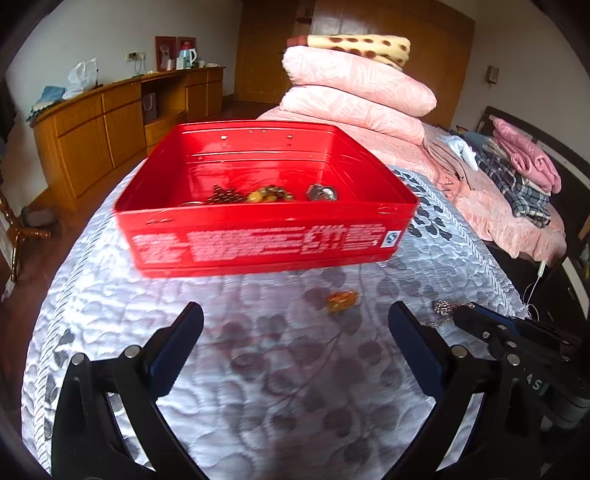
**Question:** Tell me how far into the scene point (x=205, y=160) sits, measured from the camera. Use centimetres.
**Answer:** 31.7

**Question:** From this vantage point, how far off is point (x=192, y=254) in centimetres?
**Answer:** 15.4

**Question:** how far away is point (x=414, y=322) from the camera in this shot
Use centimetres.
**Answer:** 8.3

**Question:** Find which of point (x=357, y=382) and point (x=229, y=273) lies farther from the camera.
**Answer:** point (x=229, y=273)

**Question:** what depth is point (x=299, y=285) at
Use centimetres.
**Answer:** 18.2

